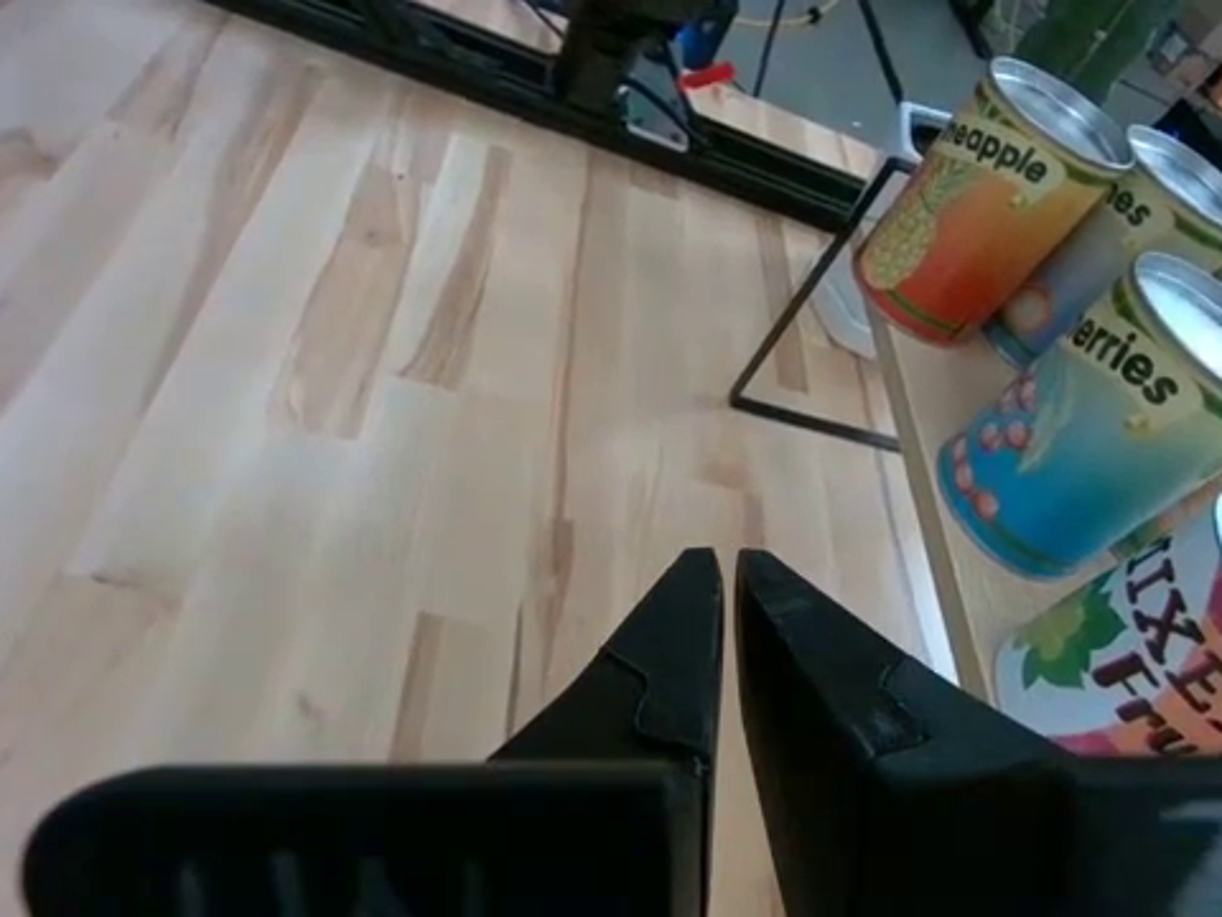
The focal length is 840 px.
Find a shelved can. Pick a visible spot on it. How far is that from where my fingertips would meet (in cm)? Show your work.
Where the fingertips would meet: at (746, 600), depth ~ 10.9 cm
Shelved can: at (1169, 383), depth ~ 23.7 cm
Ahead = object depth - fingertip depth = 23.7 - 10.9 = 12.8 cm
Right of the fingertips ~ 13.4 cm
Down from the fingertips ~ -4.0 cm
Total distance = sqrt(ahead**2 + right**2 + down**2) = sqrt(12.8**2 + 13.4**2 + (-4.0)**2) = 19.0 cm
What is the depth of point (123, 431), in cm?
35.0
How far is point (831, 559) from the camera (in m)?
0.472
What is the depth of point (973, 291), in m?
0.347
